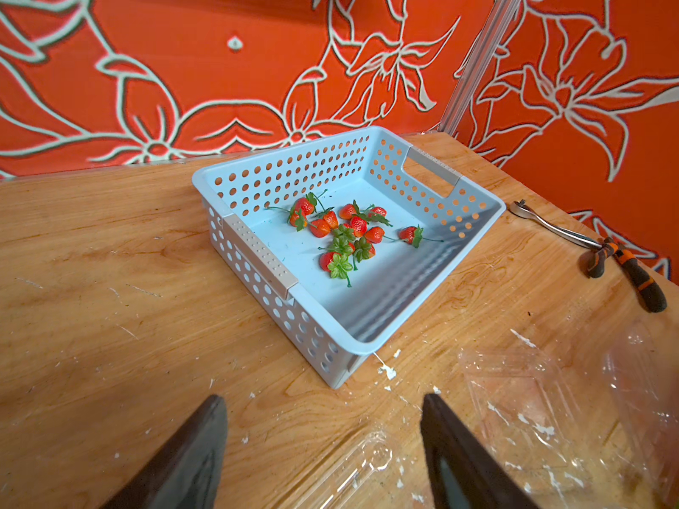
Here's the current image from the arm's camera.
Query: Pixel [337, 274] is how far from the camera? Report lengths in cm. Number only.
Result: 31.2
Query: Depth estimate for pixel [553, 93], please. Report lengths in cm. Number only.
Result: 60.6
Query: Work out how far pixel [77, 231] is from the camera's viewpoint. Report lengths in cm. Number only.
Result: 27.0
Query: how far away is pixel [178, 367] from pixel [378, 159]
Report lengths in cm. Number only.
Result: 35.8
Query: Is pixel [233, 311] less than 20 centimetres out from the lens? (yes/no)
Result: No.
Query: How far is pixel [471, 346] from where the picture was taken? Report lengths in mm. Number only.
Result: 306
